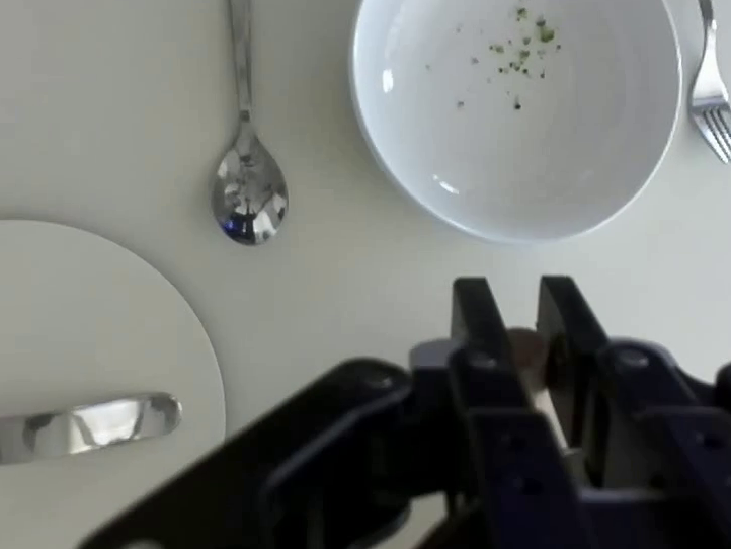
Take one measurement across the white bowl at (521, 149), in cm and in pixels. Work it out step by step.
Physical span ~ 17.9 cm
Edge pixels: (350, 68), (679, 68)
Apparent span = 679 - 350 = 329 px
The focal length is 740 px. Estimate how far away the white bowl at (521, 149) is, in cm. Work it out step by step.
Depth = focal length * physical span / apparent span = 740 * 17.9 / 329 = 40.3 cm
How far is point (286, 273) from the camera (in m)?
0.407
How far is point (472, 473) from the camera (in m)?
0.094
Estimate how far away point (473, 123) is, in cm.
42.2
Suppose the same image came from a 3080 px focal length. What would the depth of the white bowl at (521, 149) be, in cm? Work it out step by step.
Depth = focal length * physical span / apparent span = 3080 * 17.9 / 329 = 167.6 cm
